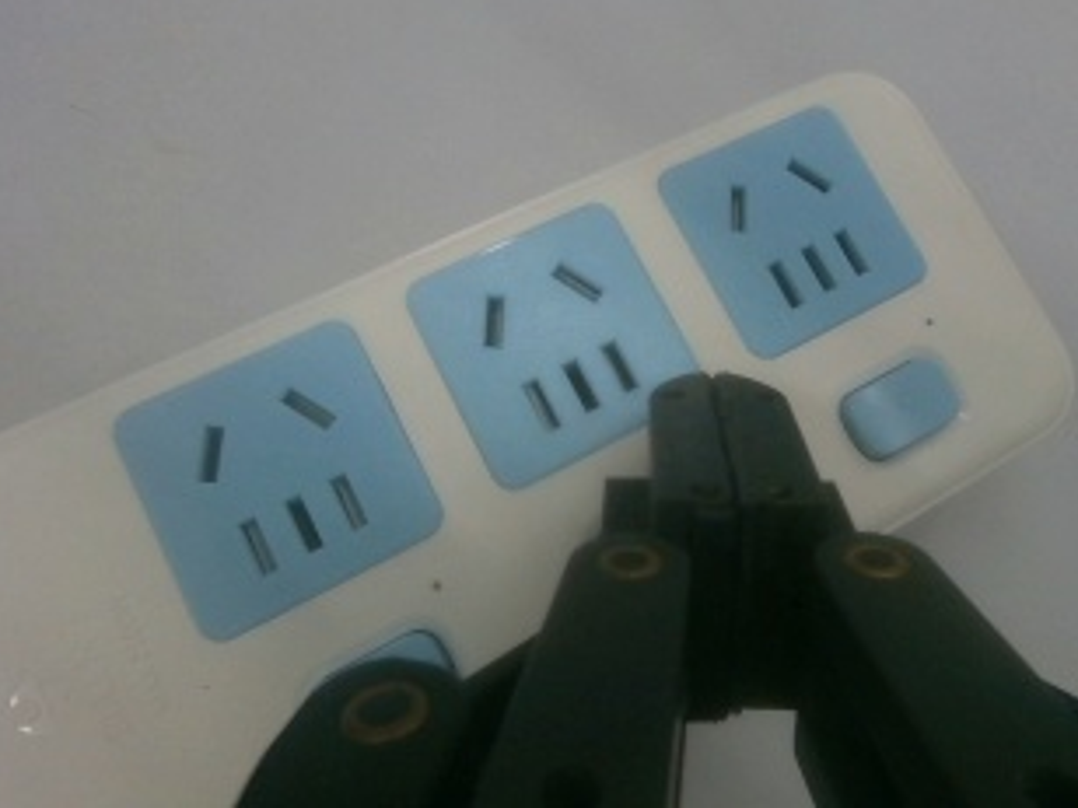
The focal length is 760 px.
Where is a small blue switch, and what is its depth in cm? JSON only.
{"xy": [897, 407], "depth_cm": 11.5}
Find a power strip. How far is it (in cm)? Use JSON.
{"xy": [316, 494], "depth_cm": 10.2}
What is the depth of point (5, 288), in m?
0.13
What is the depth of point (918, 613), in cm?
6.4
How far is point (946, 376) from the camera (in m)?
0.12
